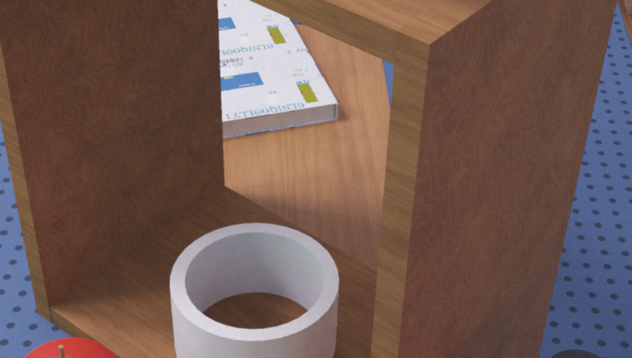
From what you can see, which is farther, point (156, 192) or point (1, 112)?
point (156, 192)

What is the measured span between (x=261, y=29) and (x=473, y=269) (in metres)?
0.46

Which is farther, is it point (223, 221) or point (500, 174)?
point (223, 221)

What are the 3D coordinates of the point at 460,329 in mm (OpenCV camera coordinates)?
(65, 68, 493)

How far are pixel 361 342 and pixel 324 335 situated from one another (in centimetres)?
4.5

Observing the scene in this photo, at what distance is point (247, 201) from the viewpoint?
28.51 inches

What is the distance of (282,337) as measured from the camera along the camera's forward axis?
566 mm

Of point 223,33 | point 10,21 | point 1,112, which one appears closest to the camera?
point 10,21

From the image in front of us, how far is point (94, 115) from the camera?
1.988ft

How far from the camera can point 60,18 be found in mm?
556

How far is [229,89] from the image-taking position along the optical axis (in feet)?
2.70

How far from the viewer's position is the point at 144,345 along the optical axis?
0.62 metres

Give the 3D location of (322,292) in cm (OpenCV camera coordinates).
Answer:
(0.3, 6.1, 59.1)

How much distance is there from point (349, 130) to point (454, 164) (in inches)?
15.89

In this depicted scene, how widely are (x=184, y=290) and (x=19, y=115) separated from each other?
4.98 inches

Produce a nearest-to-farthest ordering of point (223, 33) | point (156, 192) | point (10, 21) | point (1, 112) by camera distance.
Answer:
point (10, 21) < point (1, 112) < point (156, 192) < point (223, 33)

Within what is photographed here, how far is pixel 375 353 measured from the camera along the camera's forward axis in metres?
0.46

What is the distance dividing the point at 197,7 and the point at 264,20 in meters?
0.27

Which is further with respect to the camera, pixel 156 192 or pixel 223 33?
pixel 223 33

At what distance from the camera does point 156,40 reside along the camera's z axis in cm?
62.1

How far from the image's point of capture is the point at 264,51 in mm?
865

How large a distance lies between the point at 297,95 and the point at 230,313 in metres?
0.23

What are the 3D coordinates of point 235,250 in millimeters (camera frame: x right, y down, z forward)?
(-47, 42, 634)
